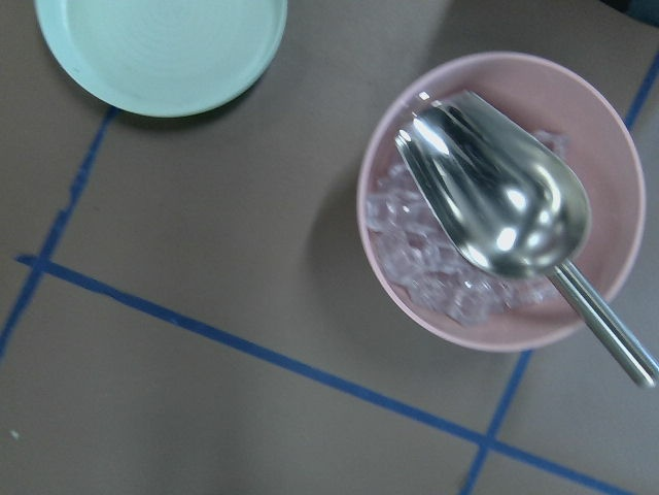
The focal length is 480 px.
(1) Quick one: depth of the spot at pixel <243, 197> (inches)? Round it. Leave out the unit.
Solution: 15
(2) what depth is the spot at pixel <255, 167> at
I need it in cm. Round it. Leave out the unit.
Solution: 39
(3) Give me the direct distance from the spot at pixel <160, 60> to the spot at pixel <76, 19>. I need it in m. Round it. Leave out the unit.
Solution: 0.07
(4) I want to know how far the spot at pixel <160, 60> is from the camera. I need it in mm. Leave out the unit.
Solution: 376
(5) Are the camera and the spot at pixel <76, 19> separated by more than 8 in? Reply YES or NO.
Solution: YES
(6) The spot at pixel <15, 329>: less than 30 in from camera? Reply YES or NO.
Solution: YES
